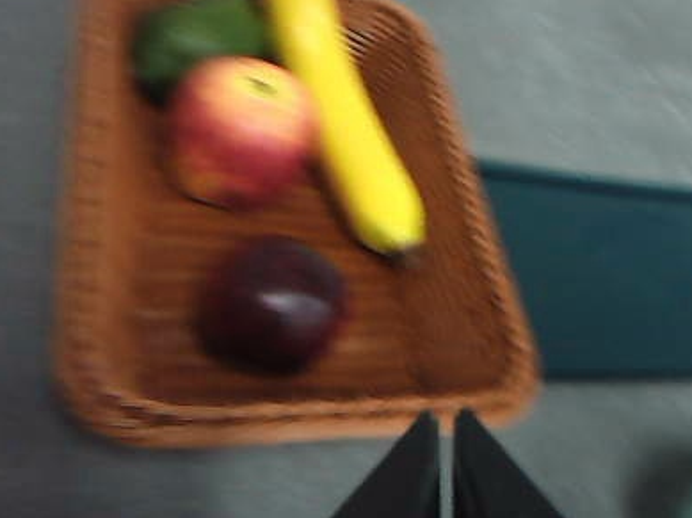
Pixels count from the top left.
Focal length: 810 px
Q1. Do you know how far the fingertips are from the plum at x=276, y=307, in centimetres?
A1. 21.1 cm

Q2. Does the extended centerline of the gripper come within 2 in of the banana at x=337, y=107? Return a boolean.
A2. false

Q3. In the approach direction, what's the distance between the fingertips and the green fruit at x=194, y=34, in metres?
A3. 0.313 m

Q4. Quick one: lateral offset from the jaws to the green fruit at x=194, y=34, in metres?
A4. left: 0.128 m

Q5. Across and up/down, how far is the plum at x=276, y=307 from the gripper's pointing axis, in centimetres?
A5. left: 6.9 cm, down: 6.6 cm

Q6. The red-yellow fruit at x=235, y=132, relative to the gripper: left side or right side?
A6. left

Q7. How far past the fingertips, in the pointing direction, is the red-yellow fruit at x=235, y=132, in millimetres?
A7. 255 mm

